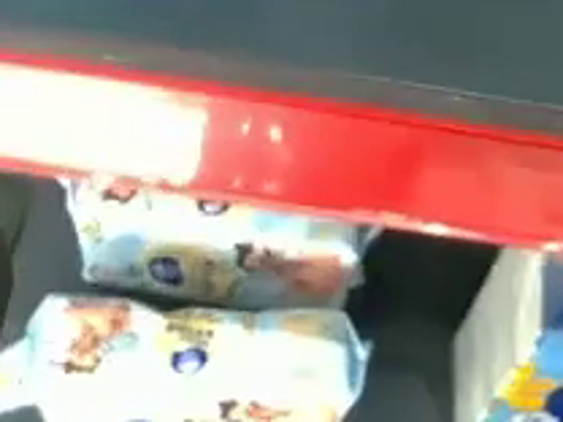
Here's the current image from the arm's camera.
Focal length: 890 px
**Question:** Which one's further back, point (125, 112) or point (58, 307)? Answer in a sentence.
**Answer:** For point (125, 112) versus point (58, 307), the deeper object is point (58, 307).

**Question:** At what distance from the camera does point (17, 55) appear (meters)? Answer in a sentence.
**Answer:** From where the picture was taken, point (17, 55) is about 0.280 m away.

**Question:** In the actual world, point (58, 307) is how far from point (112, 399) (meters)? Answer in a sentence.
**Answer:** The actual distance between point (58, 307) and point (112, 399) is close to 0.071 m.

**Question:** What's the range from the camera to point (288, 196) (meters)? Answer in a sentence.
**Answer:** Point (288, 196) appears at a camera distance of 0.290 m.

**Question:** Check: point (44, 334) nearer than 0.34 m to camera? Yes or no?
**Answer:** no

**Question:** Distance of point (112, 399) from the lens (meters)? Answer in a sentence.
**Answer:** The range from the camera to point (112, 399) is 0.553 m.

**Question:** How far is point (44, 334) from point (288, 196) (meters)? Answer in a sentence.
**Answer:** Point (44, 334) and point (288, 196) sit about 0.319 m from each other.

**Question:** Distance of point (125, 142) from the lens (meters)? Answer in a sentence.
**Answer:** The z-distance from the camera to point (125, 142) is 0.287 m.

